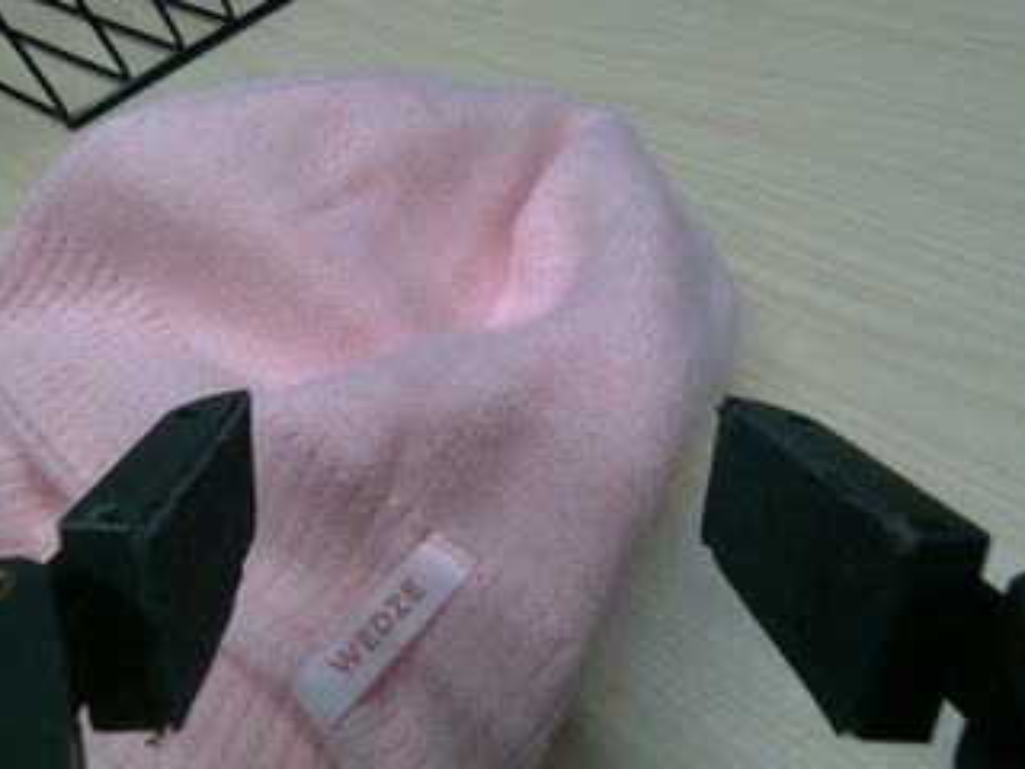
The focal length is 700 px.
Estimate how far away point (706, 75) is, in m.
0.268
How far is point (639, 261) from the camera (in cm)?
15.4
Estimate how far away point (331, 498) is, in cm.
13.3
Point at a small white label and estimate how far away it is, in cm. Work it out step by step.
Position in the image: (414, 591)
Edges: (305, 709), (451, 555)
Apparent span = sqrt((451 - 305)^2 + (709 - 555)^2) = 212 px
True span: about 3.7 cm
Depth = focal length * true span / apparent span = 700 * 3.7 / 212 = 12.2 cm
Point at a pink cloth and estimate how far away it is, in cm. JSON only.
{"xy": [401, 251], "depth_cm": 17.4}
